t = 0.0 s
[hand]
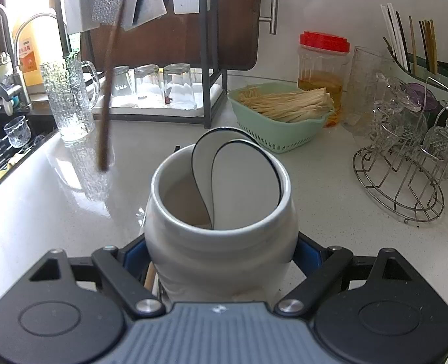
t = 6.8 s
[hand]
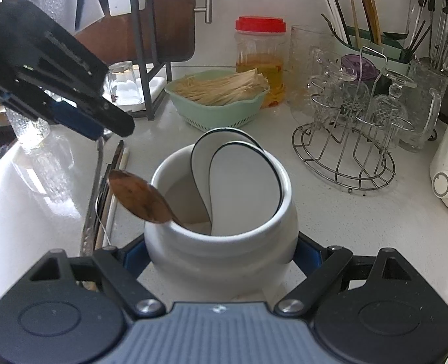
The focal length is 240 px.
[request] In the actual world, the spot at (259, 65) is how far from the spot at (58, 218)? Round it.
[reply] I get 15 inches.
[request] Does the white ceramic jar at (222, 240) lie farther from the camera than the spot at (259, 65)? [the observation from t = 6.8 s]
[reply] no
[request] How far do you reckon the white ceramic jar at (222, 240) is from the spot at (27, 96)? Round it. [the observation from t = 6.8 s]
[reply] Estimated: 7 inches.
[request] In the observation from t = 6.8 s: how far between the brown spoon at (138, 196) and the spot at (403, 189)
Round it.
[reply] About 14 inches, straight-line.
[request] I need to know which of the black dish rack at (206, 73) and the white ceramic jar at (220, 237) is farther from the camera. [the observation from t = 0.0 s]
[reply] The more distant is the black dish rack.
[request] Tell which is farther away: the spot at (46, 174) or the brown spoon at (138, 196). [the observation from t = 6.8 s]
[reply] I think the spot at (46, 174).
